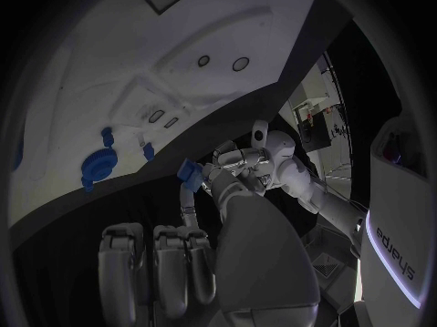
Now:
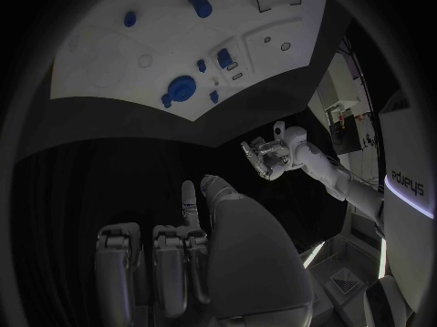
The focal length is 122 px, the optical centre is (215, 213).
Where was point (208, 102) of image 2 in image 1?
[144, 155]
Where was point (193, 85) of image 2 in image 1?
[112, 156]
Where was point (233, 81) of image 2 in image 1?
[167, 129]
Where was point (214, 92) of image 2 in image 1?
[148, 145]
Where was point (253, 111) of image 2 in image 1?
[208, 139]
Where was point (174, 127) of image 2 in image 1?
[116, 184]
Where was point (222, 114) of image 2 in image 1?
[169, 154]
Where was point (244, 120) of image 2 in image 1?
[200, 149]
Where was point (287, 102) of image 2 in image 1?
[249, 122]
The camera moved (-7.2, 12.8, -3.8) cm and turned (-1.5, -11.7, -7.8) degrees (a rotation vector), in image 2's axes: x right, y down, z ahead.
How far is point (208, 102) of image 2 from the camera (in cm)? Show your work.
In image 1: (144, 155)
Lens distortion: too large to triangulate
Depth ≈ 30.0 cm
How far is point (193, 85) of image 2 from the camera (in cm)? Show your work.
In image 1: (112, 156)
Lens distortion: too large to triangulate
Depth ≈ 20.3 cm
